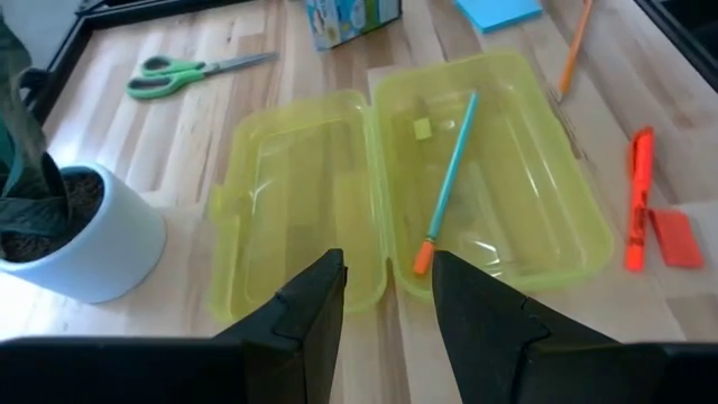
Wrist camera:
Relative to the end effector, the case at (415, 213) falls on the right.
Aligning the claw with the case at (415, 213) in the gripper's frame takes 3 centimetres to the right and 6 centimetres down.
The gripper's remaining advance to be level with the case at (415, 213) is 19 centimetres.
